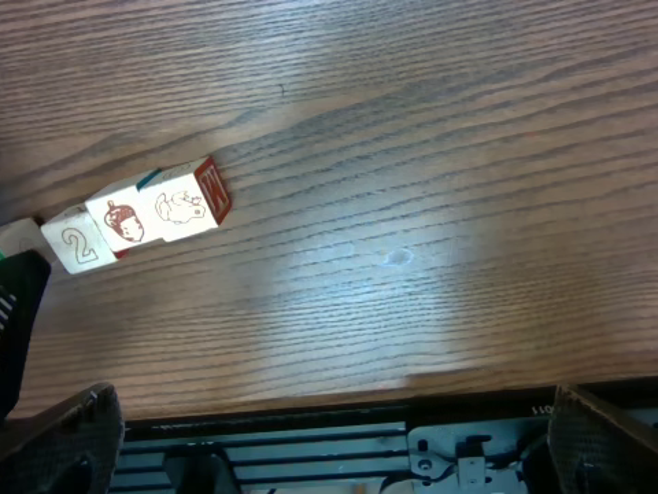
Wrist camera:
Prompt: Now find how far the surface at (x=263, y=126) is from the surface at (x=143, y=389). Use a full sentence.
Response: From the surface at (x=143, y=389) to the surface at (x=263, y=126) it is 21.0 cm.

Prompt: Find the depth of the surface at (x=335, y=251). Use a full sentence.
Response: The distance from the camera to the surface at (x=335, y=251) comes out to 25.8 cm.

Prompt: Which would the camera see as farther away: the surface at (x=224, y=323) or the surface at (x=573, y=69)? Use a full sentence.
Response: Between the surface at (x=224, y=323) and the surface at (x=573, y=69), the object deeper in the scene is the surface at (x=224, y=323).

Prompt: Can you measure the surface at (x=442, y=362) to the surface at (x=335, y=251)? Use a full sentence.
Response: The segment joining the surface at (x=442, y=362) and the surface at (x=335, y=251) has a length of 10.6 cm.

